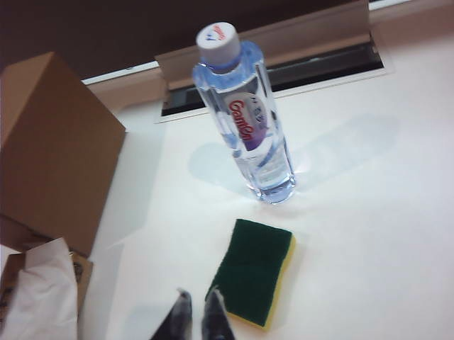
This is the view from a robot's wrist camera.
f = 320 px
How wide does the hand have to open to take the bottle near (x=245, y=120), in metres? Reply in plain English.
=> 0.059 meters wide.
depth check: the bottle near (x=245, y=120) vs the sponge near (x=255, y=273), which is farther
Reply in plain English.
=> The sponge is the more distant one.
